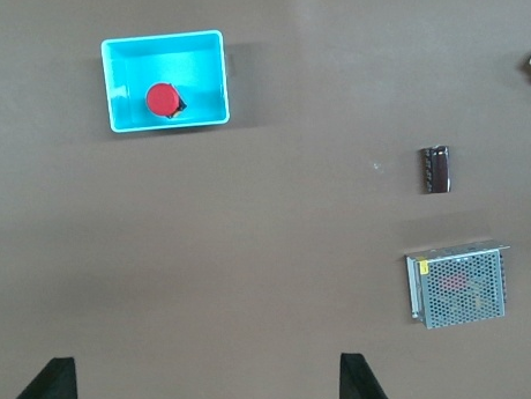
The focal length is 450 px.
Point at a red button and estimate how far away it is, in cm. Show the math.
Position in the image: (162, 98)
Opposite edges: (147, 100), (180, 100)
Apparent size = 180 - 147 = 33 px
True size ~ 3.9 cm
Depth = focal length * true size / apparent size = 450 * 3.9 / 33 = 53.2 cm
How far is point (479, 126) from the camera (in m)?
0.608
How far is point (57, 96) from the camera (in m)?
0.604
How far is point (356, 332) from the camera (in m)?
0.654
